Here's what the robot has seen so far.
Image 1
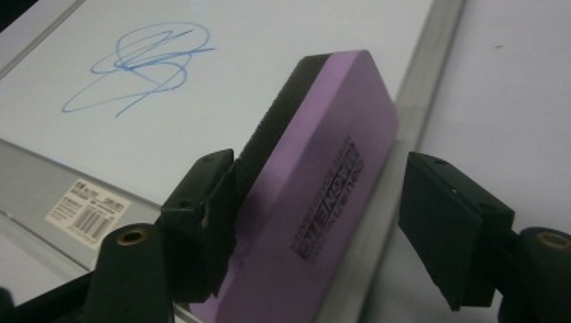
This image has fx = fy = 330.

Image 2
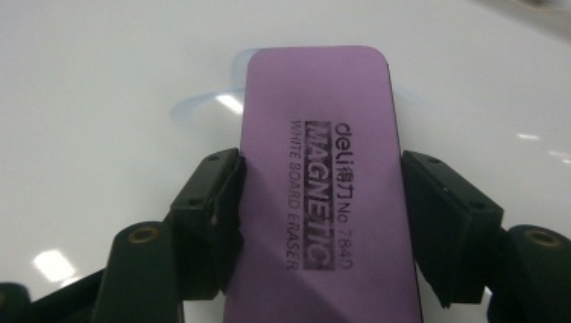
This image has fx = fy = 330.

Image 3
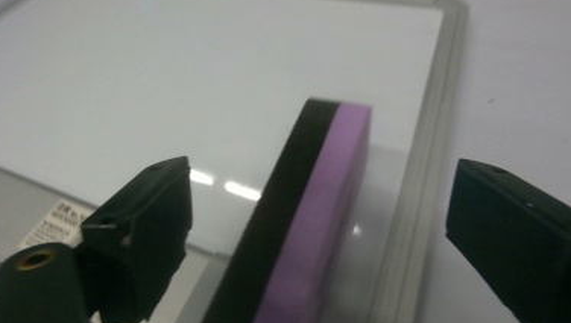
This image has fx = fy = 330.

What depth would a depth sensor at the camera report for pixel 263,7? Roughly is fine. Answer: 0.28 m
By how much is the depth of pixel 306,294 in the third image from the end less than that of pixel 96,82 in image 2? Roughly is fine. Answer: 0.05 m
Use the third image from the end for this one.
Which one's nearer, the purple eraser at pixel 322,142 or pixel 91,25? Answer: the purple eraser at pixel 322,142
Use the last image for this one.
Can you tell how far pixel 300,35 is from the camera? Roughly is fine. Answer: 0.26 m
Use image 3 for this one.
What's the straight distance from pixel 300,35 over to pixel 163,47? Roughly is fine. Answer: 0.11 m
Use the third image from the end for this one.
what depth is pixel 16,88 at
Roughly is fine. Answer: 0.34 m
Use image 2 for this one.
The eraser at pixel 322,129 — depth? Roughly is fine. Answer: 0.09 m
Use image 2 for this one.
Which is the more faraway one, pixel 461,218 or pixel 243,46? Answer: pixel 243,46
